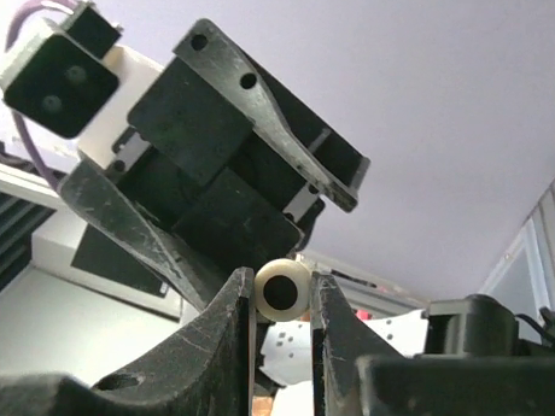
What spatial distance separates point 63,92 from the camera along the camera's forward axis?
0.813ft

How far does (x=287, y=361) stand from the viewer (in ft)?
1.817

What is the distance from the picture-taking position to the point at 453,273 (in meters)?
0.799

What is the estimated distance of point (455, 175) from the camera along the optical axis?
695mm

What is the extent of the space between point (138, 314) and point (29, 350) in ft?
2.307

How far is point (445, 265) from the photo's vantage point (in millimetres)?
794

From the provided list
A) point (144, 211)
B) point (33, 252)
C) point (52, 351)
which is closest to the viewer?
point (144, 211)

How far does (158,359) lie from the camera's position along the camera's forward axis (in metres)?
0.082

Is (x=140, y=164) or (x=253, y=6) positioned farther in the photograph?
(x=253, y=6)

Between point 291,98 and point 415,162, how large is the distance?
487mm

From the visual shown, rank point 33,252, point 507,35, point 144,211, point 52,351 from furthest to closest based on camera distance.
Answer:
point 33,252 → point 52,351 → point 507,35 → point 144,211

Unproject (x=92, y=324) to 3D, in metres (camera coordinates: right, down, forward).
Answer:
(-1.236, 0.786, 3.570)

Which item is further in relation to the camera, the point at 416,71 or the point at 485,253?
the point at 485,253

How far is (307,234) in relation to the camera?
0.262m

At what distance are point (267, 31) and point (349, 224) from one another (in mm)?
312

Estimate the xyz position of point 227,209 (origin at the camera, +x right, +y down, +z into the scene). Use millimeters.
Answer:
(-23, 1, 248)

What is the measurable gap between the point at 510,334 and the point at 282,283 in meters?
0.373

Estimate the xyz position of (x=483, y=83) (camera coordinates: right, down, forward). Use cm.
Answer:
(24.6, -14.8, 61.1)

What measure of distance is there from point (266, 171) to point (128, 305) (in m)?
3.632

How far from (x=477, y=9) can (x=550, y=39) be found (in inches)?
3.48

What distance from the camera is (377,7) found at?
1.946 feet

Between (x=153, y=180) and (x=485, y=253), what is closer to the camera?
(x=153, y=180)

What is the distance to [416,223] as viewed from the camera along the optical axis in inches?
29.90
